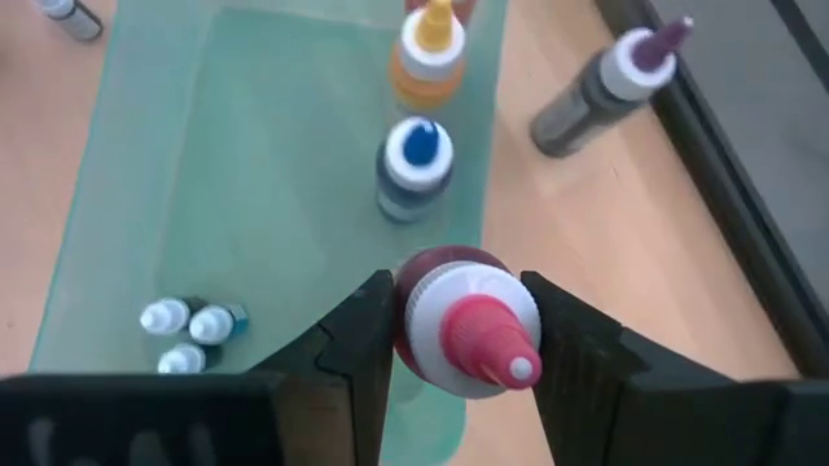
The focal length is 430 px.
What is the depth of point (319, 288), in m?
0.255
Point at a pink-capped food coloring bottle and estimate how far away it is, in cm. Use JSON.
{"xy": [463, 322], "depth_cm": 8.3}
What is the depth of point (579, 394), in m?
0.073
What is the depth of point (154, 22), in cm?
27.2
